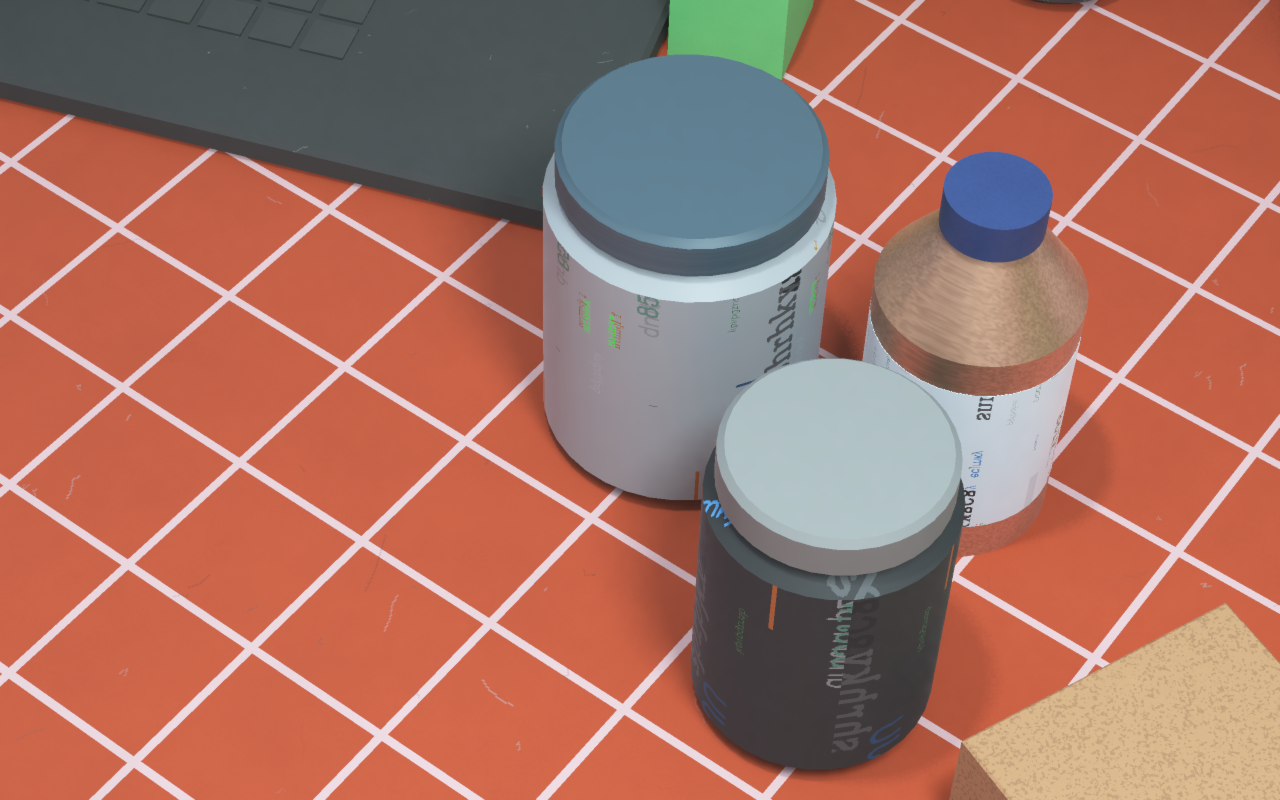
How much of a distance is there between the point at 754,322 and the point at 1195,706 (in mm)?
162

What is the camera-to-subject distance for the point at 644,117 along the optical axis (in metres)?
0.777

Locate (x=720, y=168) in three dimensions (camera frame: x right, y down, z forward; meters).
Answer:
(0.023, -0.065, 0.764)

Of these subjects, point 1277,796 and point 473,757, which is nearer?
point 1277,796

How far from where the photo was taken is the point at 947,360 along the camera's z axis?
75.7 cm

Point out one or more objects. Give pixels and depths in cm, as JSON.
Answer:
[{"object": "bottle", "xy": [986, 333], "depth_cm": 75.3}]

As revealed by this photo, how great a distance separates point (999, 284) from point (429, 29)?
0.283 metres

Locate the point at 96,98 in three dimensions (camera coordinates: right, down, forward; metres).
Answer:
(-0.185, -0.103, 0.925)

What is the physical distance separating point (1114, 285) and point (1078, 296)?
0.439 ft

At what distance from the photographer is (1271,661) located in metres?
0.748

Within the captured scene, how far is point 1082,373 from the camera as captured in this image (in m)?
0.872

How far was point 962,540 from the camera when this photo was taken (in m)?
0.817

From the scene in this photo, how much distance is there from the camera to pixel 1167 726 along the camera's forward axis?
28.88 inches

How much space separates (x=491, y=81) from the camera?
0.935 m

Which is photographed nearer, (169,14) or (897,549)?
(897,549)

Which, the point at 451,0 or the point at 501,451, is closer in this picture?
the point at 501,451

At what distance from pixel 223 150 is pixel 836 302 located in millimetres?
215

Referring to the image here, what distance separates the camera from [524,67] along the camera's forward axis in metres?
0.940
